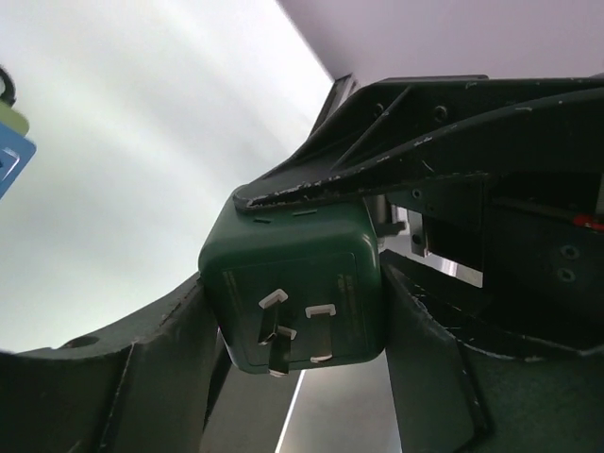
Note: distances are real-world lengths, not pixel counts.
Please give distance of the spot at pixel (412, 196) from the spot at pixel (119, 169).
Best guess: 31.1 centimeters.
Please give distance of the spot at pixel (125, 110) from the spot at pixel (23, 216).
Best guess: 14.3 centimeters.
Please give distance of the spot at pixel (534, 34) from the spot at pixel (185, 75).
Best guess: 51.5 centimeters.
